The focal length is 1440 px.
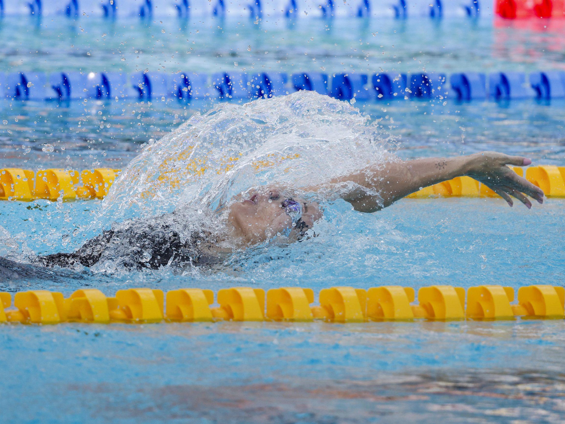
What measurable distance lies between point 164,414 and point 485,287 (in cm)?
195

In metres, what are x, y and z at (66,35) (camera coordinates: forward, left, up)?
(27.04, 4.04, 3.29)

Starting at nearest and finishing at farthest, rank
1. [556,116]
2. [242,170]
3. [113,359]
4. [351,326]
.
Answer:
[113,359] < [351,326] < [242,170] < [556,116]

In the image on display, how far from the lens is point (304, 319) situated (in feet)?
16.0

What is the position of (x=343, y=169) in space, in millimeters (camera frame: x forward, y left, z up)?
(6632, -282, 195)

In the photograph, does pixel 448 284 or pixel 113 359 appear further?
pixel 448 284

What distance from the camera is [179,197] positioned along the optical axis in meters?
7.21

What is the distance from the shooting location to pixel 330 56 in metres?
22.1

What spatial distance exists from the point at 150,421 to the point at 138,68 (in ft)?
53.1

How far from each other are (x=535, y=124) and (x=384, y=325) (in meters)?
9.99

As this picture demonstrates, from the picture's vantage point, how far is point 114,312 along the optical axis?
15.7 feet

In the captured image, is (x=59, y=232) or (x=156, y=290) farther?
(x=59, y=232)

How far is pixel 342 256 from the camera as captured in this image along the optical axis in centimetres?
621

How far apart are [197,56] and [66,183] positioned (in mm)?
12650

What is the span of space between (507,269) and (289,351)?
223 centimetres

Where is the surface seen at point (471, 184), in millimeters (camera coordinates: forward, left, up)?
(9768, -1278, 189)

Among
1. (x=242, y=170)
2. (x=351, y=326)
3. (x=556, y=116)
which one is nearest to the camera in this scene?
(x=351, y=326)

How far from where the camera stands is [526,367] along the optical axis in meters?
4.08

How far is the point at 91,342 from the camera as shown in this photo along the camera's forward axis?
4323mm

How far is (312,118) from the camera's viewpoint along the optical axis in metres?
7.15

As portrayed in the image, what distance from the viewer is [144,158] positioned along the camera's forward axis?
721cm

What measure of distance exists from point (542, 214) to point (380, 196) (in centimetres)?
259

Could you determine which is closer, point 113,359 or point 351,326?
point 113,359
